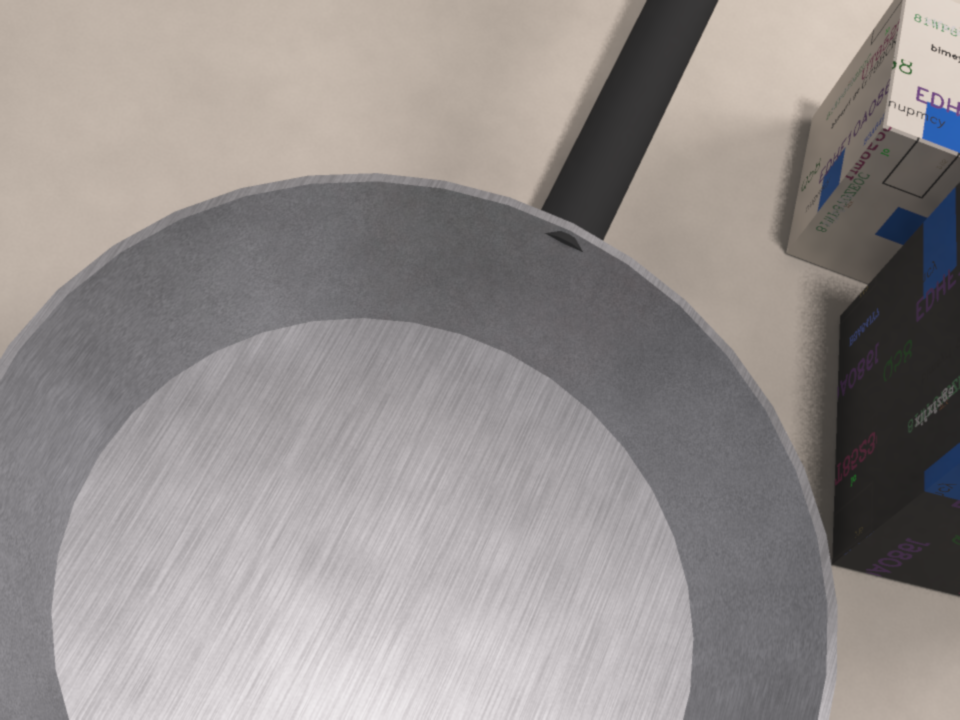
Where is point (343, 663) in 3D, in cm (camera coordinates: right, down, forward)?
(-3.8, 8.5, 40.1)

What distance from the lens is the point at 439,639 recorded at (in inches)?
16.17

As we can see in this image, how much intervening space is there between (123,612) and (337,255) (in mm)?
124

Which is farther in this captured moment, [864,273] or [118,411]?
[864,273]

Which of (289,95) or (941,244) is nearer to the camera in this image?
(941,244)

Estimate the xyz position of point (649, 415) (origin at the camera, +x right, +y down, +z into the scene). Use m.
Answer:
(0.053, 0.017, 0.448)

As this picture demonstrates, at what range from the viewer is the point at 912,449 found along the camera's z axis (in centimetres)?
42.0

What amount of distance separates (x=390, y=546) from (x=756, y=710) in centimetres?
11.4

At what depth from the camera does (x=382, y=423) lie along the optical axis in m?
0.44

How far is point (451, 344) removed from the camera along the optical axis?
18.04 inches

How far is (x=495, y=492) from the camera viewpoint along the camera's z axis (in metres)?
0.44

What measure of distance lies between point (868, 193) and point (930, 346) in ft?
0.24

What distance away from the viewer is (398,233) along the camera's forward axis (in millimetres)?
441

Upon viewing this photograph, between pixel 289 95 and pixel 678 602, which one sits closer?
pixel 678 602

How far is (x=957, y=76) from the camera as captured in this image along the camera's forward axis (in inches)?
18.38

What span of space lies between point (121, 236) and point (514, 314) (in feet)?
0.42

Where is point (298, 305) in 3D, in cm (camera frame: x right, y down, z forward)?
(-5.6, -1.7, 44.5)

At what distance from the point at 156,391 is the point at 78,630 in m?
0.08

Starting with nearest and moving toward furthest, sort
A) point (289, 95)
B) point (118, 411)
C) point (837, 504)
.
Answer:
point (118, 411), point (837, 504), point (289, 95)

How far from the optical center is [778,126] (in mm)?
542

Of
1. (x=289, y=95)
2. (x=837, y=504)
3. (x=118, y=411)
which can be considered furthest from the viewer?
(x=289, y=95)

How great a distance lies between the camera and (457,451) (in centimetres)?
44.1

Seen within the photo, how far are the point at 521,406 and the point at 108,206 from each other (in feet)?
0.48
